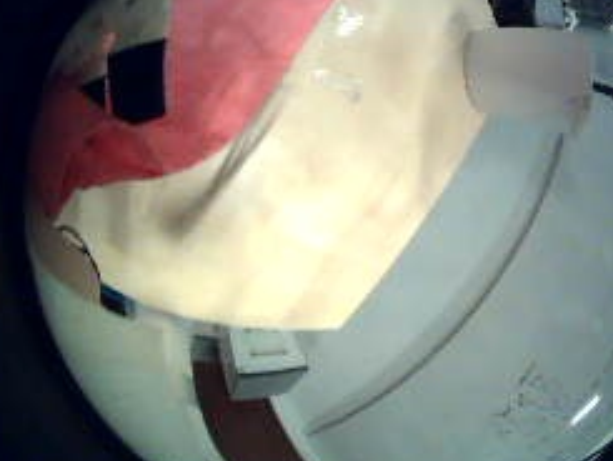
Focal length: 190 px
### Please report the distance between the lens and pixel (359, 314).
888 mm.

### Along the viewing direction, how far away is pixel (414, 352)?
626 mm.

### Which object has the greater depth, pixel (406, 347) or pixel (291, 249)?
Pixel (406, 347).

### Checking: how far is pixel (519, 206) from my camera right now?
380 mm.

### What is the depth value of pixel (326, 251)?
267 mm.

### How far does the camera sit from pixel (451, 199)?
609 mm.

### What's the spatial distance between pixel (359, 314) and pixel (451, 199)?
700 mm.

